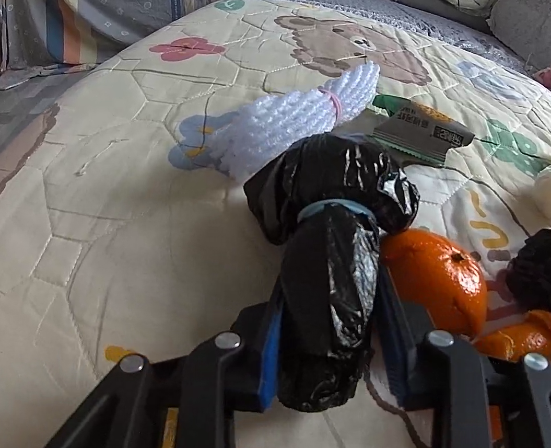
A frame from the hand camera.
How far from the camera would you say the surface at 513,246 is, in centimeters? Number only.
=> 16.7
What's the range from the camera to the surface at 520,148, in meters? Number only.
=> 0.253
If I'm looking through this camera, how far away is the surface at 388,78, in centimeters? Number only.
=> 30.1
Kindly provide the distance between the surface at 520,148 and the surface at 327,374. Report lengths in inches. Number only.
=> 12.3
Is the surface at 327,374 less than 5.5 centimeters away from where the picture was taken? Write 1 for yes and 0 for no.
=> 0
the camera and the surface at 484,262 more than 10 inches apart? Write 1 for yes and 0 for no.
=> 0
